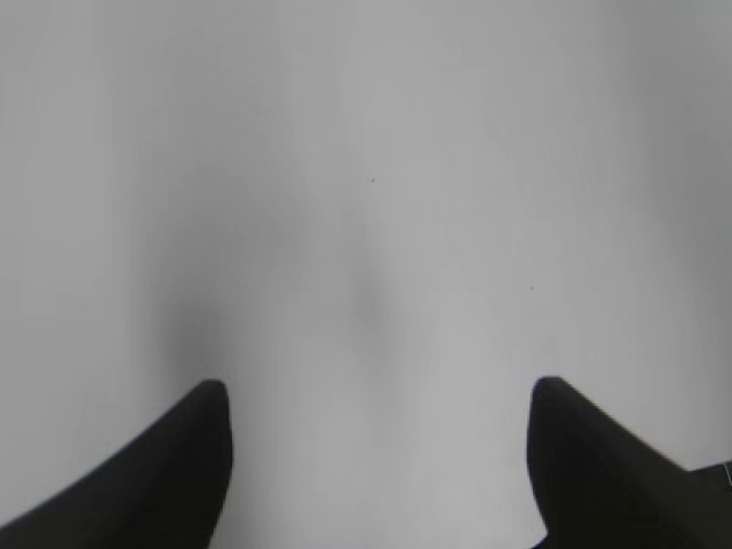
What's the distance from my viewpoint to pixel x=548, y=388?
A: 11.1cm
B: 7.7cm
A
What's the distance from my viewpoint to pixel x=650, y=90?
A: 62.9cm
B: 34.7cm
B
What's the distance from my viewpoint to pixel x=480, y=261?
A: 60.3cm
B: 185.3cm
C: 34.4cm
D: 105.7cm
C
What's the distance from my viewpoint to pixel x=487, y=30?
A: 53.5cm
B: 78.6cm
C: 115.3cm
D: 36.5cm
D
